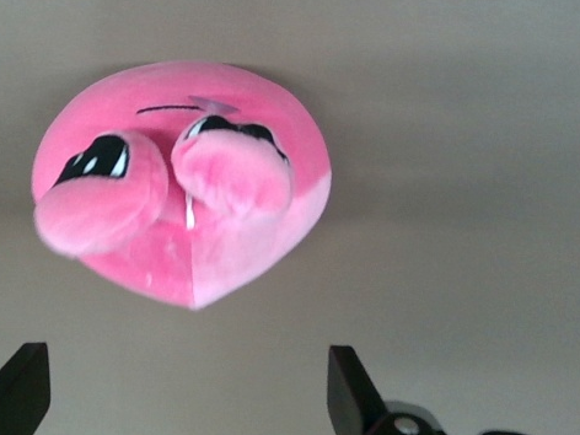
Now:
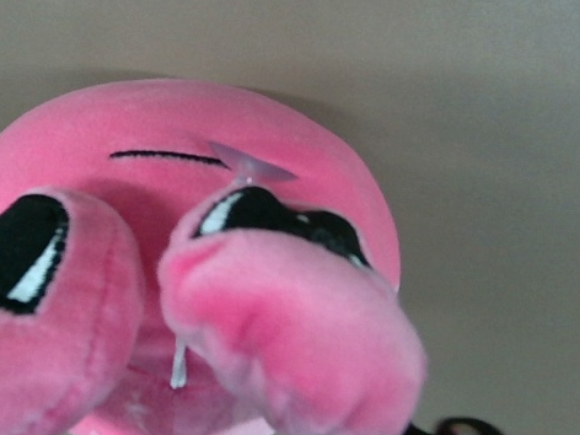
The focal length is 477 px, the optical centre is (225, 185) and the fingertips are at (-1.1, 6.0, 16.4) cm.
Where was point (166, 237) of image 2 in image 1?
[173, 147]
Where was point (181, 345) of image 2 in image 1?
[189, 200]
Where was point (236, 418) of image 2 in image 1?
[225, 245]
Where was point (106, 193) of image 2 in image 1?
[139, 131]
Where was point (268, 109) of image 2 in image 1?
[226, 73]
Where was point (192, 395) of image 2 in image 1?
[199, 233]
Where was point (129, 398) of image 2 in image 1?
[166, 242]
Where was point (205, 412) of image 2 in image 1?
[208, 243]
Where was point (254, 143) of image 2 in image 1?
[218, 95]
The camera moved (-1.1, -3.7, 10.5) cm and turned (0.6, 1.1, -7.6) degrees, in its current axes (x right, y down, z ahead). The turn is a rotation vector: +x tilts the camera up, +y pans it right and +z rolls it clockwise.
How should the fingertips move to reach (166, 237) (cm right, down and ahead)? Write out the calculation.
In image 1: (173, 147)
Lens distortion: small
Without the rotation = (173, 147) rotated by (-0.6, -1.1, 7.6) degrees = (169, 145)
Shift in y = 145 - 237 = -92 px
Pixels from centre = 145 - 185 = -40 px
Depth = (focal length * move down - pixels from centre * move ahead) / shift = (477 * (-3.7) - (-40) * 10.5) / (-92) = (-1764.9 - (-420)) / (-92) = -1344.9 / (-92) = 14.6 cm
Right of the camera = (x - centre x) * depth / focal length = (166 - 225) * 14.6 / 477 = -1.8 cm
Down from the camera = (y - centre y) * depth / focal length = (237 - 185) * 14.6 / 477 = 1.6 cm
From the fingertips = (right, down, depth) - fingertips = (-1.8, 1.6, 14.6) - (-1.1, 6.0, 16.4) = (-0.7, -4.4, -1.8) cm
Between the fingers? no
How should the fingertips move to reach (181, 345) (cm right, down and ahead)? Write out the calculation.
In image 1: (189, 200)
Lens distortion: small
Without the rotation = (189, 200) rotated by (-0.6, -1.1, 7.6) degrees = (178, 200)
Shift in y = 200 - 345 = -145 px
Pixels from centre = 200 - 185 = 15 px
Depth = (focal length * move down - pixels from centre * move ahead) / shift = (477 * (-3.7) - 15 * 10.5) / (-145) = (-1764.9 - 157.5) / (-145) = -1922.4 / (-145) = 13.3 cm
Right of the camera = (x - centre x) * depth / focal length = (181 - 225) * 13.3 / 477 = -1.2 cm
Down from the camera = (y - centre y) * depth / focal length = (345 - 185) * 13.3 / 477 = 4.5 cm
From the fingertips = (right, down, depth) - fingertips = (-1.2, 4.5, 13.3) - (-1.1, 6.0, 16.4) = (-0.1, -1.5, -3.1) cm
Between the fingers? no
